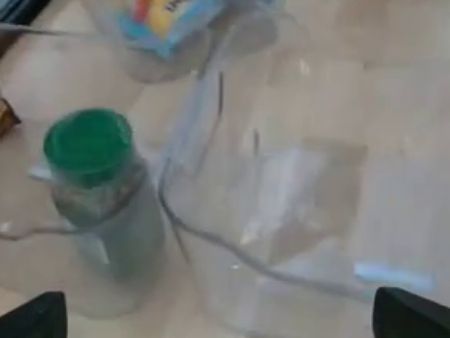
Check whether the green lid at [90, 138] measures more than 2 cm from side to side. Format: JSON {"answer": true}
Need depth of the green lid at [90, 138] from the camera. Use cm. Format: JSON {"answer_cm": 24.2}
